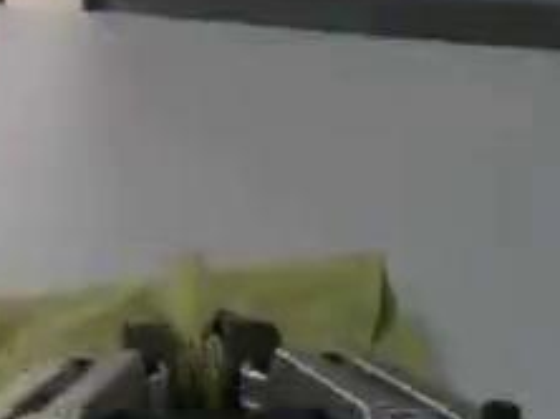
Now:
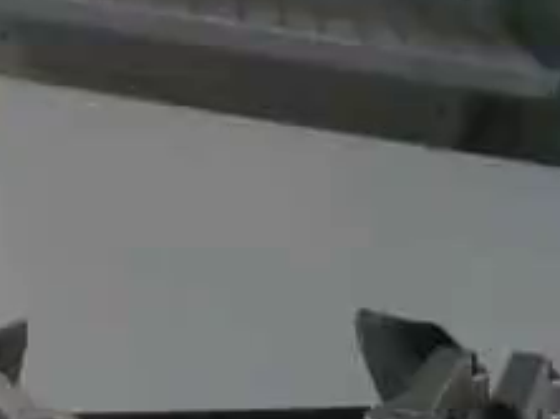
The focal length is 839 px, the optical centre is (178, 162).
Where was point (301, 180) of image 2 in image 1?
[537, 98]
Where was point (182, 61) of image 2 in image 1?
[309, 9]
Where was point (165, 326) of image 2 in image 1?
[474, 234]
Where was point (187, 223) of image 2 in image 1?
[448, 142]
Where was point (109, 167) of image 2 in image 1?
[348, 96]
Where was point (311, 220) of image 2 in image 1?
out of view
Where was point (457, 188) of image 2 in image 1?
out of view
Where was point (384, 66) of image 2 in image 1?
out of view
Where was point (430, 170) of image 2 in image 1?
out of view
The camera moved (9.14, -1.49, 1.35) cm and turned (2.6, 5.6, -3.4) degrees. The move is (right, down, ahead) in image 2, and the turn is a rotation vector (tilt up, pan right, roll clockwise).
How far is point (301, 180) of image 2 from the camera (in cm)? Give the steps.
In image 1: (537, 98)
Lens distortion: small
Corrected for the turn = (537, 98) rotated by (-2.6, -5.6, 3.4) degrees = (445, 156)
Disparity in x = 445 - 301 = 144 px
Pixels from centre = 445 - 178 = 267 px
Depth = (focal length · move right - pixels from centre · move ahead) / disparity = (839 · 9.14 - 267 · 1.35) / 144 = (7668.46 - 360.45) / 144 = 7308.01 / 144 = 50.8 cm
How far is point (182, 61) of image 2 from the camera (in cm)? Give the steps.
In image 1: (309, 9)
Lens distortion: small
Corrected for the turn = (309, 9) rotated by (-2.6, -5.6, 3.4) degrees = (233, 55)
Disparity in x = 233 - 182 = 51 px
Pixels from centre = 233 - 178 = 55 px
Depth = (focal length · move right - pixels from centre · move ahead) / disparity = (839 · 9.14 - 55 · 1.35) / 51 = (7668.46 - 74.25) / 51 = 7594.21 / 51 = 148.9 cm
